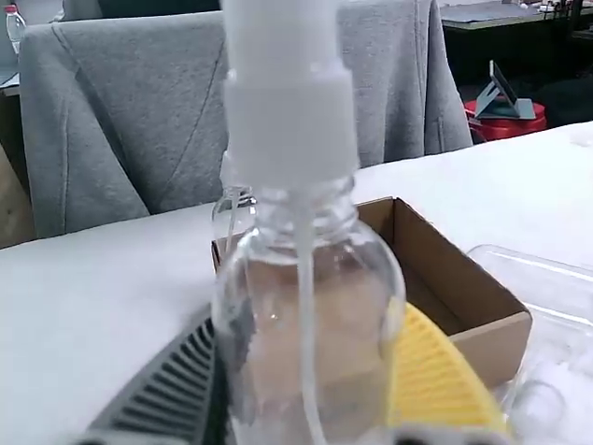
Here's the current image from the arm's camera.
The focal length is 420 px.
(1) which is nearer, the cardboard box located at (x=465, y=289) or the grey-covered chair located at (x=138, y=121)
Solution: the cardboard box
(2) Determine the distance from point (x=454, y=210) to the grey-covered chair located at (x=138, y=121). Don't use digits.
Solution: thirty-four centimetres
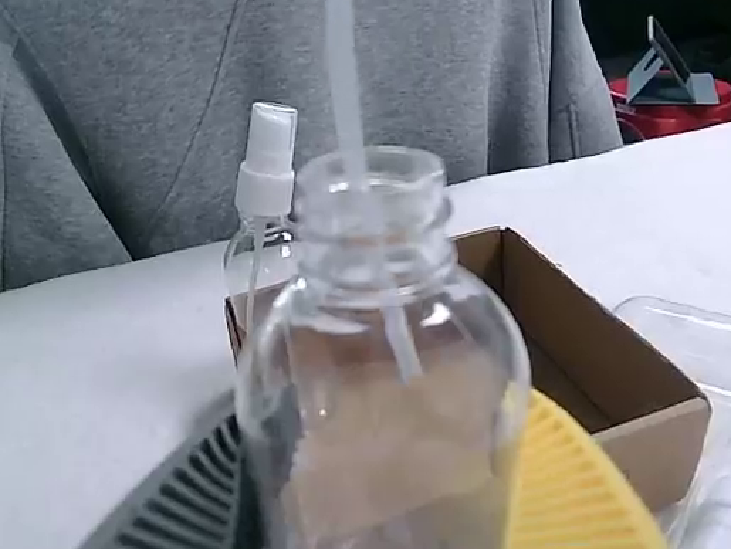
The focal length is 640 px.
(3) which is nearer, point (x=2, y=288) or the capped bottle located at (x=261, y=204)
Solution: the capped bottle located at (x=261, y=204)
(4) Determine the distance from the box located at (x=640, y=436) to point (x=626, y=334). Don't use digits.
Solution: five centimetres
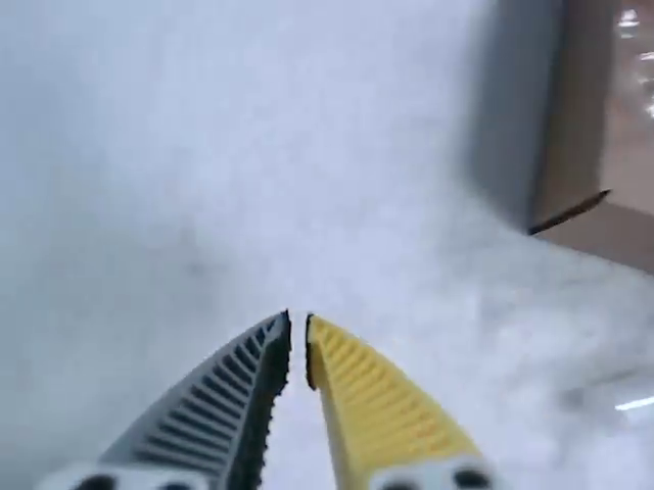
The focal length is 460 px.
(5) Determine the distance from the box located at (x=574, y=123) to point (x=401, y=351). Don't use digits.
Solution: eleven centimetres
